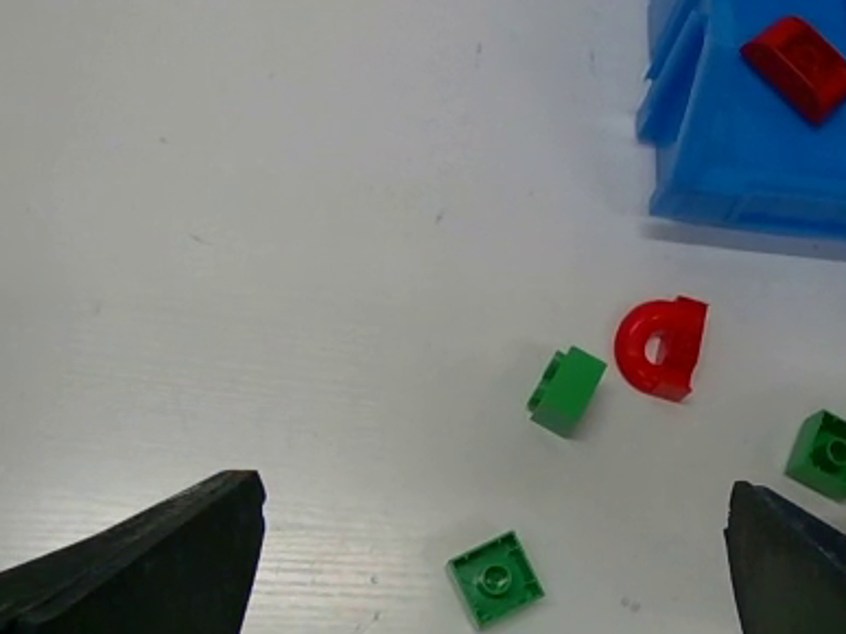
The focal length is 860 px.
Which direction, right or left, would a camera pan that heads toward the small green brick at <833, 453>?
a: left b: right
b: right
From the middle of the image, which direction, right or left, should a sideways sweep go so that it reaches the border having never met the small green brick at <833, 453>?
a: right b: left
b: left
